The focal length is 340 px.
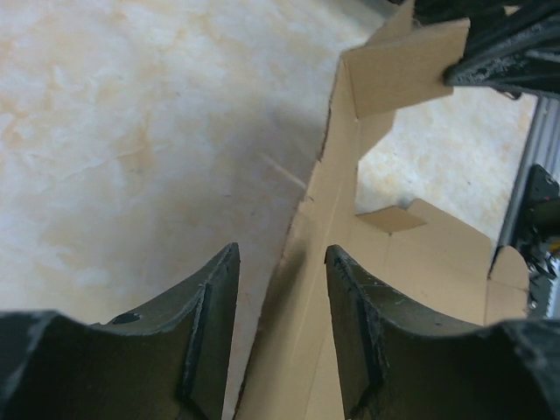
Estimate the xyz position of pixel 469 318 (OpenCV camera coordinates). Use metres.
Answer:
(0.237, 0.139, 0.433)

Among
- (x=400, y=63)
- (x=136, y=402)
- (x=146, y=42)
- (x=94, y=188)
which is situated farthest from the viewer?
(x=146, y=42)

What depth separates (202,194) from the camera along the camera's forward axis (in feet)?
1.06

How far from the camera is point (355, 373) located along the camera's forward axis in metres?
0.09

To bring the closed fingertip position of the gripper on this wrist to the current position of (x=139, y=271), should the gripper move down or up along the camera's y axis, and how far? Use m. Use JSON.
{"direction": "down", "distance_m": 0.032}

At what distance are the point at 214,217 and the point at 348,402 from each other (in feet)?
0.80

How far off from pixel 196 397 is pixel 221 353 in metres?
0.03

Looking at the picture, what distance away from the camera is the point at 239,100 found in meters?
0.36

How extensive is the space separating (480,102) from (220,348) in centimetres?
59.5

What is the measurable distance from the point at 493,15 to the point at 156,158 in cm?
45.1

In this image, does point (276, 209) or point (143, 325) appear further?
point (276, 209)

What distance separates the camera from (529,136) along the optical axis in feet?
1.94

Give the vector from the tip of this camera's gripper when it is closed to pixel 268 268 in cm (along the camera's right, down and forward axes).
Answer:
(-1.7, 3.7, 18.6)

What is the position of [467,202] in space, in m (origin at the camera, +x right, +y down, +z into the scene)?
(0.261, -0.011, 0.484)

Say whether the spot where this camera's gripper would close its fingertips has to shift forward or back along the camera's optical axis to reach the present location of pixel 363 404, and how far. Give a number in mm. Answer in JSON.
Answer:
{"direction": "back", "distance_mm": 67}

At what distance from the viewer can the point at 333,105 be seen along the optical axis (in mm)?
158

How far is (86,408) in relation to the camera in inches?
1.66

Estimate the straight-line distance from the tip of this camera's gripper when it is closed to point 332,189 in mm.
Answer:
50

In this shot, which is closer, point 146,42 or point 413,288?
point 146,42

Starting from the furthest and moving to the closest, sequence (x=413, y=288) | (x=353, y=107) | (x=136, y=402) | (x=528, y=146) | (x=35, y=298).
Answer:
(x=528, y=146)
(x=413, y=288)
(x=35, y=298)
(x=353, y=107)
(x=136, y=402)

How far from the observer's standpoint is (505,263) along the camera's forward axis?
1.558 ft

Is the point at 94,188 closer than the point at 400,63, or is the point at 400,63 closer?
the point at 400,63

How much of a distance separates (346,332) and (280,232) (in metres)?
0.25

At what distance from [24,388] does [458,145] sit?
556 mm

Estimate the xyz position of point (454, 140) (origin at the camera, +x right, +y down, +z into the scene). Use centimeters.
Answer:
(24.9, -10.3, 49.8)

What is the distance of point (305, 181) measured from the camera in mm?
374

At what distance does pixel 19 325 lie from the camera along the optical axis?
33 millimetres
